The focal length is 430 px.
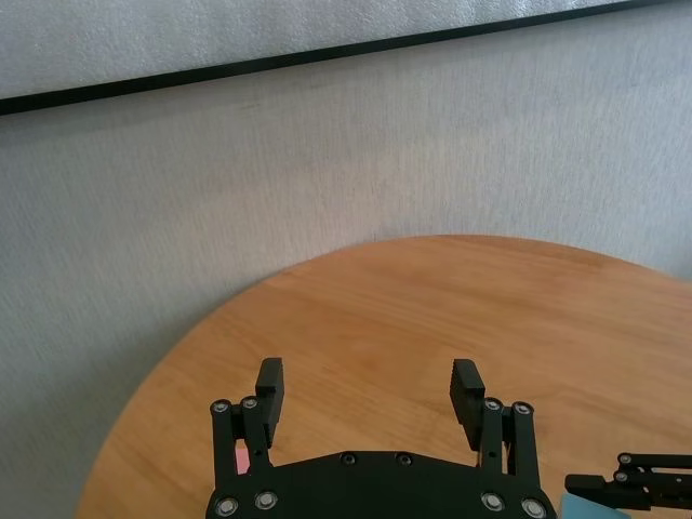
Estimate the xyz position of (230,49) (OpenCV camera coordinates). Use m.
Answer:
(-0.103, -0.201, 0.394)

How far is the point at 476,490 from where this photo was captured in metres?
0.100

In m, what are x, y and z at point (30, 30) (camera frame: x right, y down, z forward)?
(-0.235, -0.176, 0.318)

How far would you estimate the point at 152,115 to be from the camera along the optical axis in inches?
16.14

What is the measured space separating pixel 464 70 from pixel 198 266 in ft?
1.380

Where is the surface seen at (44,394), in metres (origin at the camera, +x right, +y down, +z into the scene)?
(-0.338, 0.149, 0.479)

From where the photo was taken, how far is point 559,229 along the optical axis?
79.6cm

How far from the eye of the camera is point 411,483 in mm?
102

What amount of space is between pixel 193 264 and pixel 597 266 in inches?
18.31

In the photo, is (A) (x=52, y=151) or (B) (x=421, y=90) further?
(B) (x=421, y=90)

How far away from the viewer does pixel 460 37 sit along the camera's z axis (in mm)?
495

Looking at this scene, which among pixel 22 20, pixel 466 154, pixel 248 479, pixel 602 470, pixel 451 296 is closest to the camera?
pixel 248 479

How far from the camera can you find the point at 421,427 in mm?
327

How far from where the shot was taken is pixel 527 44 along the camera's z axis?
580 mm

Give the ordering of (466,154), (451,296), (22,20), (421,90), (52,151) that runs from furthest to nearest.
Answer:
(466,154), (421,90), (451,296), (52,151), (22,20)

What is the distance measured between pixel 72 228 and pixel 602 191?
0.871 meters

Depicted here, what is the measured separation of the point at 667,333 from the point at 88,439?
652 millimetres

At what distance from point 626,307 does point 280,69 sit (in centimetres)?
42.8

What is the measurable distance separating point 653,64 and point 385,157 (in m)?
0.545

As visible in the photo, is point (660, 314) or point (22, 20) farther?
point (660, 314)

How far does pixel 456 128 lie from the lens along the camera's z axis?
0.586 m

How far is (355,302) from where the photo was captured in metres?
0.475
